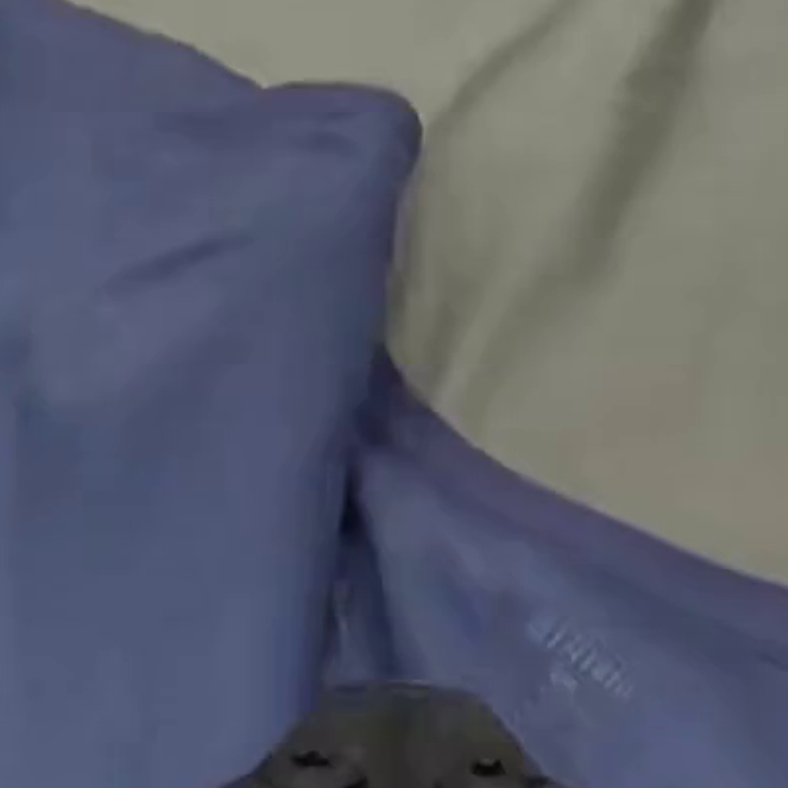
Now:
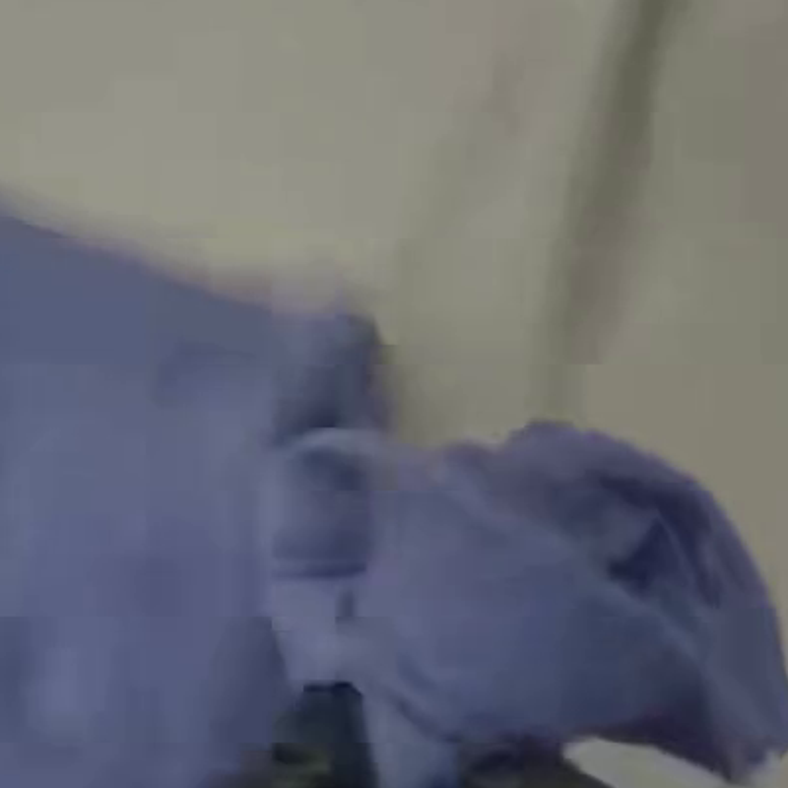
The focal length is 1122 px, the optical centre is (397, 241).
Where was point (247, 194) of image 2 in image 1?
[302, 45]
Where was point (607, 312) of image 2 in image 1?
[645, 199]
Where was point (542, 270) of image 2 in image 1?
[586, 154]
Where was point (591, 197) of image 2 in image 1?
[639, 105]
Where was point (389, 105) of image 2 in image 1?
out of view
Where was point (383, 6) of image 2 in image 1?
out of view
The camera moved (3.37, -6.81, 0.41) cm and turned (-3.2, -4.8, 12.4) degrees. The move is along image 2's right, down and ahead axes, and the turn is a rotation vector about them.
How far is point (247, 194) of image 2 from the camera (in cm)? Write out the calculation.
Same point in image 1: (302, 45)
Lens distortion: small
With the camera's turn undone = (302, 45) rotated by (3.2, 4.8, -12.4) degrees = (348, -4)
Disparity in y = -4 - 194 = -198 px
Pixels from centre = -4 - 241 = -245 px
Depth = (focal length * move down - pixels from centre * move ahead) / disparity = (1122 * (-6.81) - (-245) * 0.41) / (-198) = (-7640.82 - (-100.45)) / (-198) = -7540.37 / (-198) = 38.1 cm
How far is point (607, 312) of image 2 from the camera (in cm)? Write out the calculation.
Same point in image 1: (645, 199)
Lens distortion: small
With the camera's turn undone = (645, 199) rotated by (3.2, 4.8, -12.4) degrees = (724, 71)
Disparity in y = 71 - 312 = -241 px
Pixels from centre = 71 - 241 = -170 px
Depth = (focal length * move down - pixels from centre * move ahead) / disparity = (1122 * (-6.81) - (-170) * 0.41) / (-241) = (-7640.82 - (-69.7)) / (-241) = -7571.12 / (-241) = 31.4 cm
